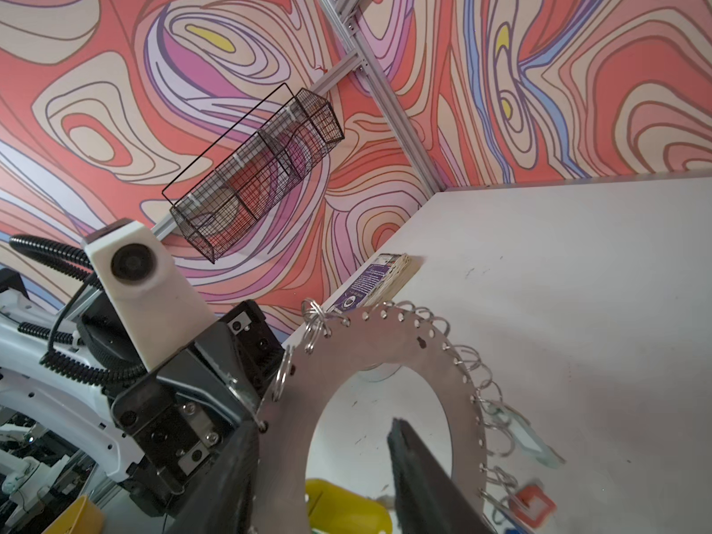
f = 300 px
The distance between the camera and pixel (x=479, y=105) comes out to 61 centimetres.
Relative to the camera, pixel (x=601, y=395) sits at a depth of 29 centimetres.
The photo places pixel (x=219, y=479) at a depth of 7 centimetres.
